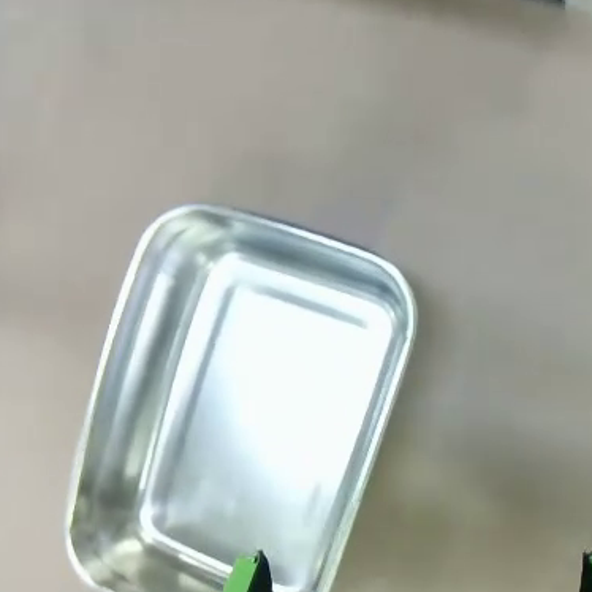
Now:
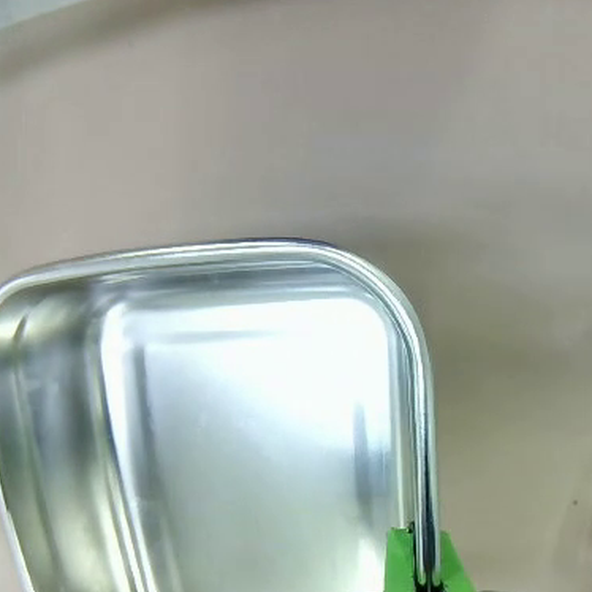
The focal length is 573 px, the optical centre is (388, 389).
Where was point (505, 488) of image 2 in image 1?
[473, 574]
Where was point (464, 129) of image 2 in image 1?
[532, 178]
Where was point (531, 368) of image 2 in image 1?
[536, 448]
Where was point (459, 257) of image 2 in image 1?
[492, 308]
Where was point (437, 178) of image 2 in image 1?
[491, 219]
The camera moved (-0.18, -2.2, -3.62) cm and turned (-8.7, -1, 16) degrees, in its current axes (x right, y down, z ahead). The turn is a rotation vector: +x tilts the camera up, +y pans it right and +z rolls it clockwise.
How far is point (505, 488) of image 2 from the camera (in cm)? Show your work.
In image 1: (473, 574)
Lens distortion: too large to triangulate
Estimated depth ≈ 32.2 cm
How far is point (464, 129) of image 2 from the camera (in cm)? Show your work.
In image 1: (532, 178)
Lens distortion: too large to triangulate
Estimated depth ≈ 28.4 cm
